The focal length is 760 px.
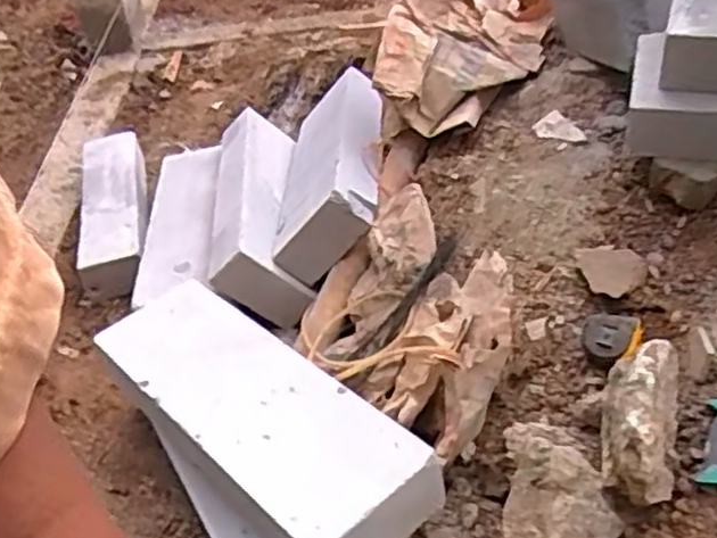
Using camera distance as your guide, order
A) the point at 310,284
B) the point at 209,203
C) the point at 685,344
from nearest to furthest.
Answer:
the point at 685,344
the point at 310,284
the point at 209,203

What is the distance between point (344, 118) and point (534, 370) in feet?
2.883

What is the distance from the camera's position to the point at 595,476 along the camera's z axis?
1.028 metres

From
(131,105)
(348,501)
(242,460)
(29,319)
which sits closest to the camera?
(29,319)

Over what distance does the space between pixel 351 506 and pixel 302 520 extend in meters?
0.062

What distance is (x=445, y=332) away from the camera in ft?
3.805

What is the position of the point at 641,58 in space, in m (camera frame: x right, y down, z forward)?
(0.489, -0.364, 1.306)

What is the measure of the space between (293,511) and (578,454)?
16.82 inches

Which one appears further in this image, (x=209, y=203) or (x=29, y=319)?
(x=209, y=203)

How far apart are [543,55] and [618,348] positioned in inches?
32.53

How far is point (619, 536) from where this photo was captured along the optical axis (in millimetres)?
990

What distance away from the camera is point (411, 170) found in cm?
156.3

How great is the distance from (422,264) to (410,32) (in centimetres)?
59.0

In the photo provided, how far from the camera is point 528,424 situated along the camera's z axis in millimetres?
1153

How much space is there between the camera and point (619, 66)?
1.481 metres

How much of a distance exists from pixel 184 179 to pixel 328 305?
701mm

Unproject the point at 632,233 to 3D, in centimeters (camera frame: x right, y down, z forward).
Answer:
(47.4, -6.1, 131.5)

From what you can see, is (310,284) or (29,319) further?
(310,284)

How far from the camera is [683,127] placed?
1.229 m

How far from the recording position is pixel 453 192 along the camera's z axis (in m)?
1.480

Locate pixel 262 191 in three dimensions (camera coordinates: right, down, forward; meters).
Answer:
(-0.211, -0.170, 1.654)

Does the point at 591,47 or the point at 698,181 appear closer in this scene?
the point at 698,181

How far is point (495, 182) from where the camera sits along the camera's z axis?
57.36 inches
